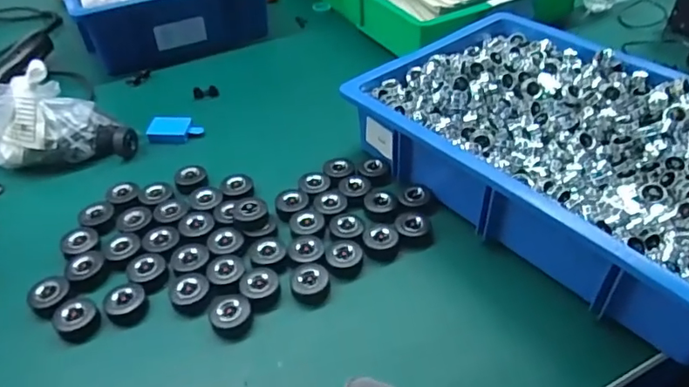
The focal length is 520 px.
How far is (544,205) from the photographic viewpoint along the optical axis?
452mm

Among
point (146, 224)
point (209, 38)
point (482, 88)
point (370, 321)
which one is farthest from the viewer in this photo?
point (209, 38)

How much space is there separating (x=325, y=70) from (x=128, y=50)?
0.30 meters

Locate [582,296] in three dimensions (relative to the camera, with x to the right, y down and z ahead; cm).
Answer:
(21.7, 9.4, 47.7)

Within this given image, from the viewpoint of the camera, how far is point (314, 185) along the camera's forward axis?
0.59 metres

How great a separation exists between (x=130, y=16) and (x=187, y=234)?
0.40 metres

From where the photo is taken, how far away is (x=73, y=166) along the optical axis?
0.65 metres

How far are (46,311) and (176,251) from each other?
0.13 m

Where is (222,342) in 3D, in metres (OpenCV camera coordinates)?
(-0.108, 0.132, 0.463)

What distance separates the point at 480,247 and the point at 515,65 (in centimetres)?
24.5

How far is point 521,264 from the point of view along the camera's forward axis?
1.694 feet

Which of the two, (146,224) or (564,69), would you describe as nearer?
(146,224)

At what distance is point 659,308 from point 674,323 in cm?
1.5

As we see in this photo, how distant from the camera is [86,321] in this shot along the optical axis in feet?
1.55

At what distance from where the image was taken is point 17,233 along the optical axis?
0.58m

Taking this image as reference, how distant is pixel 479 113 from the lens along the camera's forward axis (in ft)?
1.99

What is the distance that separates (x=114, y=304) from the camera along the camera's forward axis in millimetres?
481

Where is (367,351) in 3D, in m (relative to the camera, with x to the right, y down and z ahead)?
(0.021, 0.146, 0.483)

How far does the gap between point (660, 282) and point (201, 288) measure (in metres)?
0.39

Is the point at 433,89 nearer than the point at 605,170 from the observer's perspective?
No

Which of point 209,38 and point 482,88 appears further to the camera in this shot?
point 209,38

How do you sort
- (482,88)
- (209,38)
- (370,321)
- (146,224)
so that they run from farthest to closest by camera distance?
(209,38), (482,88), (146,224), (370,321)

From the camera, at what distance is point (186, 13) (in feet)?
2.67
